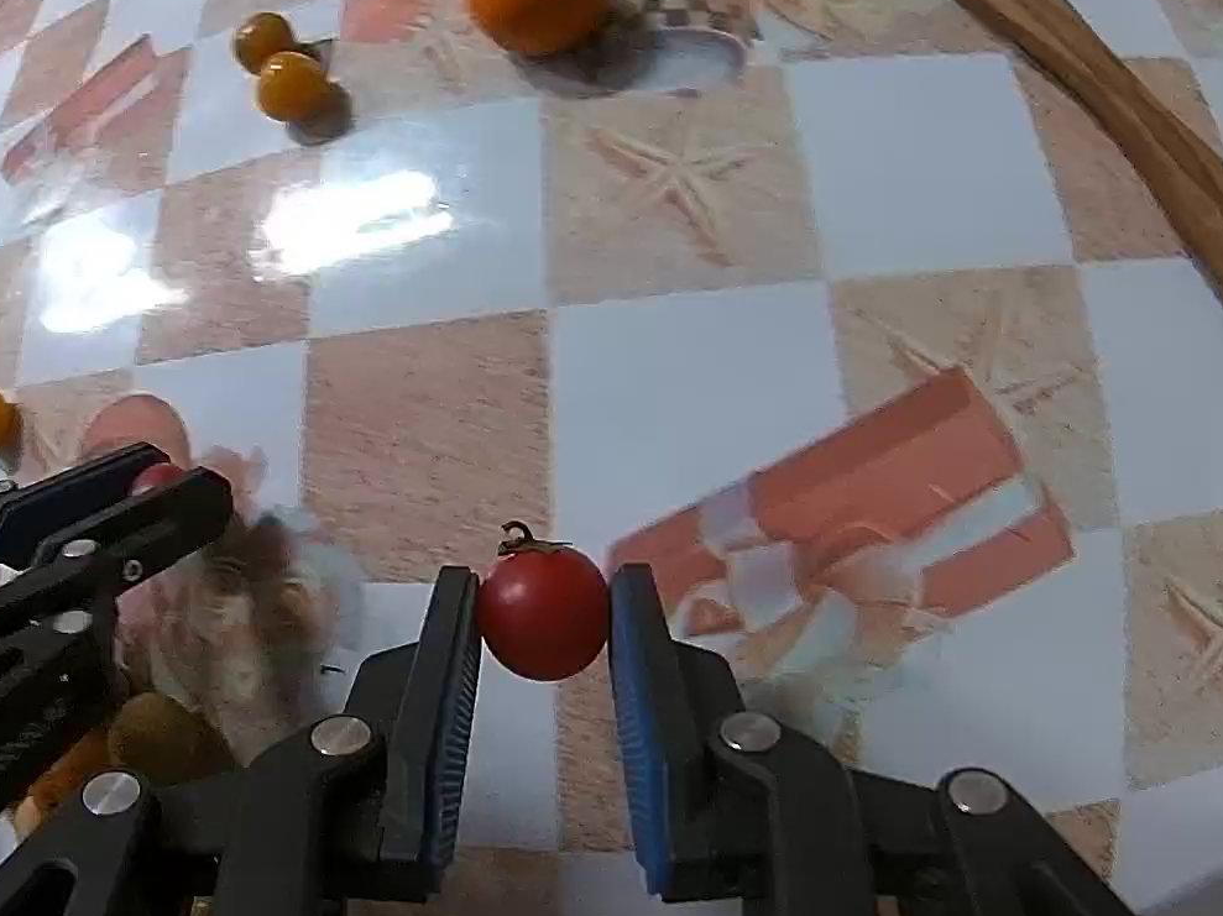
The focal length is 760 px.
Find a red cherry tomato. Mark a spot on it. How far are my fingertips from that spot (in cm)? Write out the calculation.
Where the fingertips would meet: at (545, 610), depth ≈ 12.9 cm
Red cherry tomato: at (541, 602), depth ≈ 10.9 cm
Forward = object depth − fingertip depth = 10.9 − 12.9 = -2.0 cm
Right of the fingertips ≈ -0.1 cm
Down from the fingertips ≈ -0.7 cm
Distance = √(forward² + right² + down²) = √((-2.0)² + (-0.1)² + (-0.7)²) = 2.1 cm
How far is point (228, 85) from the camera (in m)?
0.230
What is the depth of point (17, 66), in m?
0.284
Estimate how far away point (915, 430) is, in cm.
15.1
